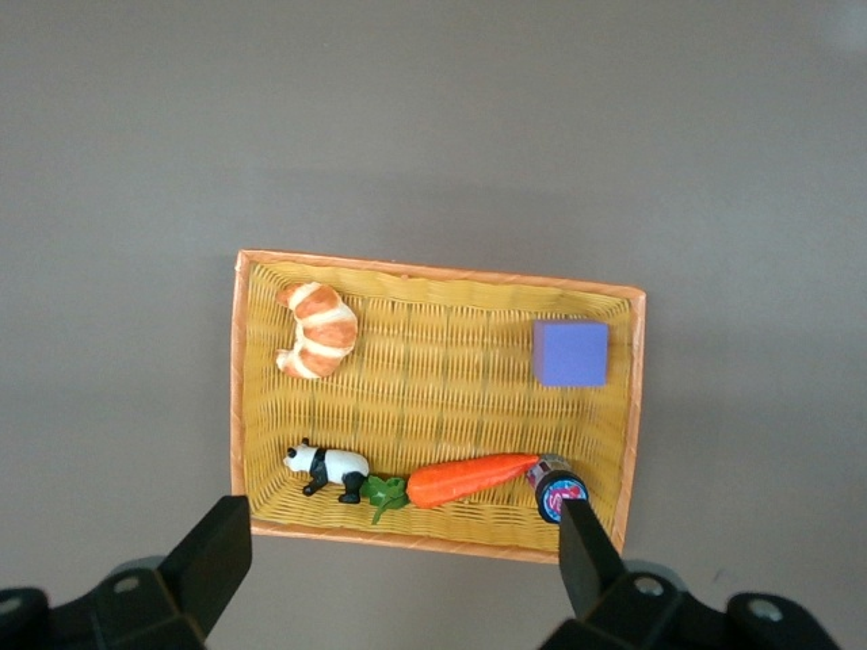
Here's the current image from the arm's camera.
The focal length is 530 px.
> Which way is the croissant from the hand, and how far along each of the hand's axes? Round it.
10 centimetres left, 4 centimetres up and 36 centimetres forward
> How far is it, along the gripper's heading, from the fingertips to the basket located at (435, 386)? Round it.
approximately 40 centimetres
